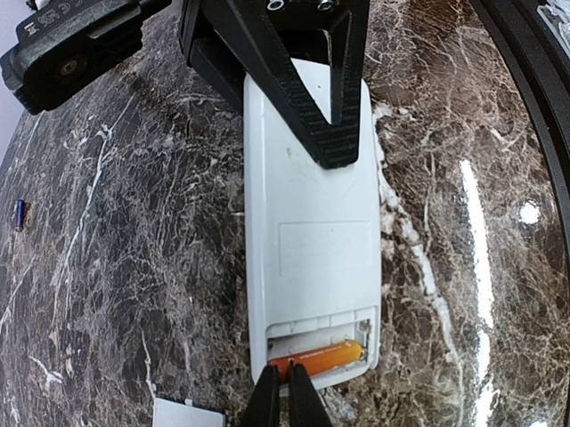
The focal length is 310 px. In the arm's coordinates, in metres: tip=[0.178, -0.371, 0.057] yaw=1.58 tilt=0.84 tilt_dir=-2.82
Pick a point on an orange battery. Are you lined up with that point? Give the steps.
Orange battery: at (319, 360)
Spot straight below the gripper: (316, 361)
Gap right in the picture ≈ 0.009 m
Gap up in the picture ≈ 0.004 m
Picture right, in the arm's axes = (cos(yaw), sin(yaw)) = (cos(1.58), sin(1.58)) = (-0.009, 1.000)
Picture up, in the arm's axes = (-sin(yaw), cos(yaw)) = (-1.000, -0.009)
Move = gap right * picture right + gap up * picture up = 0.009 * (-0.009, 1.000) + 0.004 * (-1.000, -0.009) = (-0.004, 0.009) m
Goal = tip + move = (0.178, -0.371) + (-0.004, 0.009) = (0.174, -0.362) m
Length of the move = sqrt((-0.004)^2 + 0.009^2) = 0.010 m
Lined up (within 0.02 m)? 0.010 < 0.02, so yes
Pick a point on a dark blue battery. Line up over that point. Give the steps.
Dark blue battery: at (20, 209)
Spot straight below the gripper: (316, 361)
Gap right in the picture ≈ -0.352 m
Gap up in the picture ≈ 0.130 m
Picture right, in the arm's axes = (cos(yaw), sin(yaw)) = (cos(1.58), sin(1.58)) = (-0.009, 1.000)
Picture up, in the arm's axes = (-sin(yaw), cos(yaw)) = (-1.000, -0.009)
Move = gap right * picture right + gap up * picture up = -0.352 * (-0.009, 1.000) + 0.130 * (-1.000, -0.009) = (-0.127, -0.353) m
Goal = tip + move = (0.178, -0.371) + (-0.127, -0.353) = (0.051, -0.724) m
Length of the move = sqrt((-0.127)^2 + (-0.353)^2) = 0.375 m
Lined up to begin with (within 0.02 m)? 0.375 >= 0.02, so no
